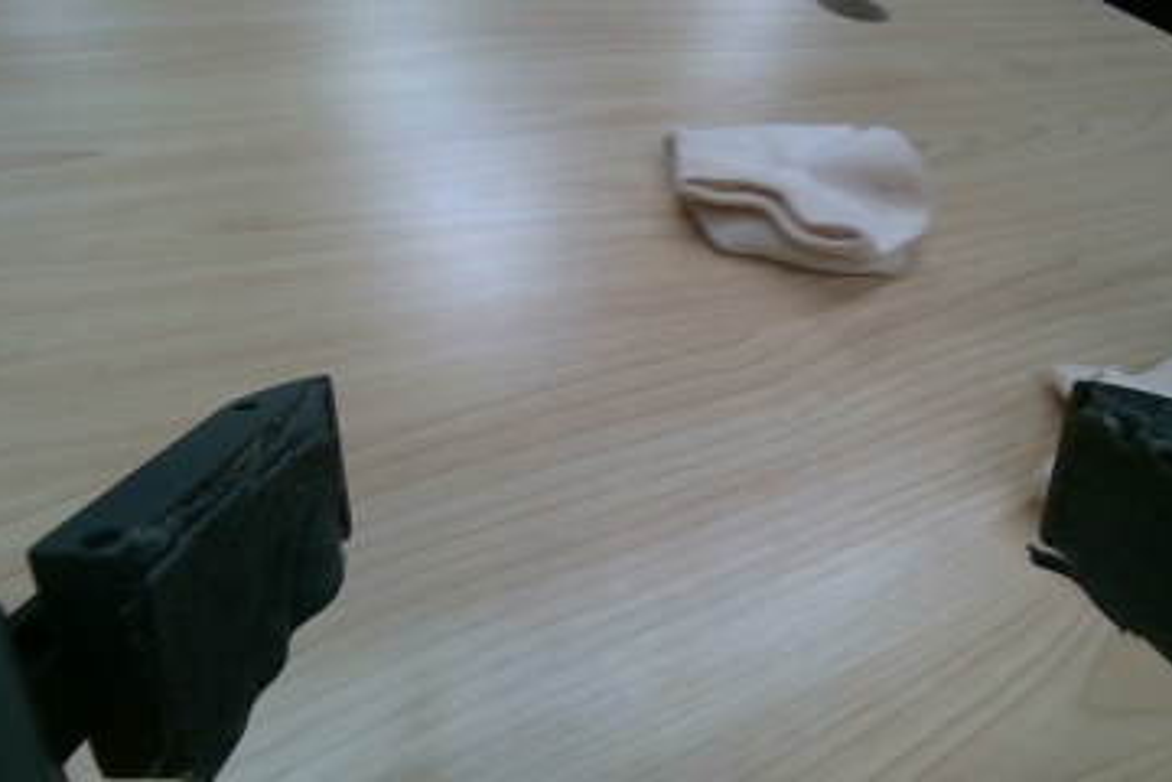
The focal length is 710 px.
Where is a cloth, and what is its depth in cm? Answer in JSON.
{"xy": [802, 193], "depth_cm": 24.5}
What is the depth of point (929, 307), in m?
0.251
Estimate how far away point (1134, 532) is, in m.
0.075
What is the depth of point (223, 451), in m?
0.068
